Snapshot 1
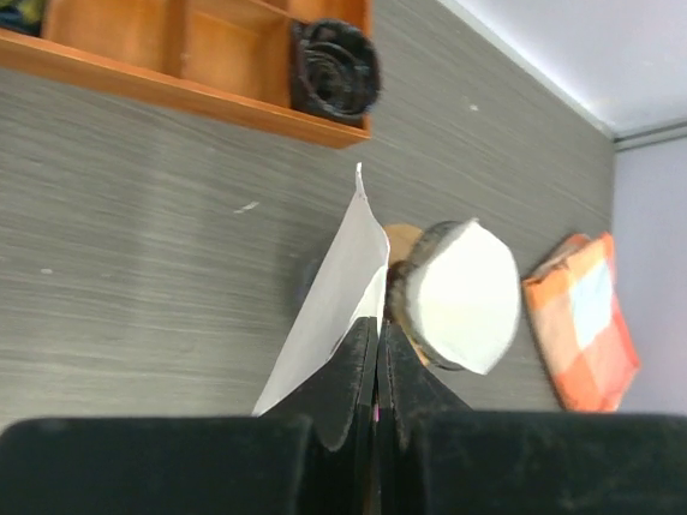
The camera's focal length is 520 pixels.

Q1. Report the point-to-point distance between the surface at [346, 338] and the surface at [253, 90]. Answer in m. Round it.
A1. Looks like 0.39 m.

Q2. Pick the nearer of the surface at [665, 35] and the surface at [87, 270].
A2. The surface at [87, 270], I think.

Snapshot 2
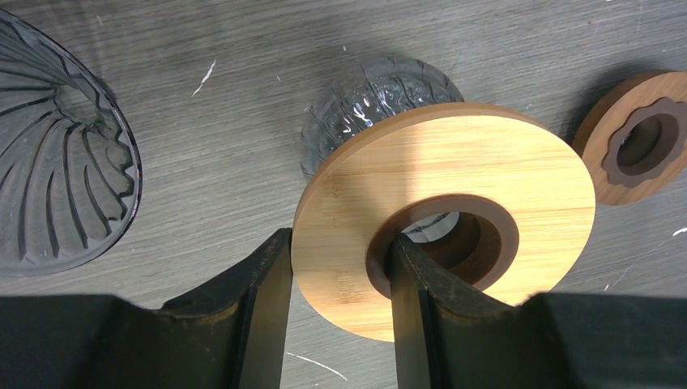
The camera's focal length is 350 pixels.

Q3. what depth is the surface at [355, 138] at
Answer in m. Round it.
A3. It's about 0.12 m away.

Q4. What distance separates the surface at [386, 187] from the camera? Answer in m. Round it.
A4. It's roughly 0.12 m from the lens.

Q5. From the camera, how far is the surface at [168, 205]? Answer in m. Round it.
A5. It's 0.23 m away.

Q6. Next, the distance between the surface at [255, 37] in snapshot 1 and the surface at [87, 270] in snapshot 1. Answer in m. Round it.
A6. ~0.25 m

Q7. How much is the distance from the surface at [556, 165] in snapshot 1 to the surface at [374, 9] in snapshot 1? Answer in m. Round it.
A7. Somewhere around 0.38 m.

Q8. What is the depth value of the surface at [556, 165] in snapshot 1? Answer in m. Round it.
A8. Around 0.78 m.

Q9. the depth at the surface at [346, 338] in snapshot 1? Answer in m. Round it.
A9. 0.13 m from the camera.

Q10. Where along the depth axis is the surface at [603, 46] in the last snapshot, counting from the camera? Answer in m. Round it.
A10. I'd estimate 0.23 m.

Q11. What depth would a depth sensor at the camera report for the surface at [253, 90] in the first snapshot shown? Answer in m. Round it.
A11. Roughly 0.47 m.

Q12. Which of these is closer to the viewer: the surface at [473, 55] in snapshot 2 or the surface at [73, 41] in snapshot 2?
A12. The surface at [73, 41] in snapshot 2, by the look of it.

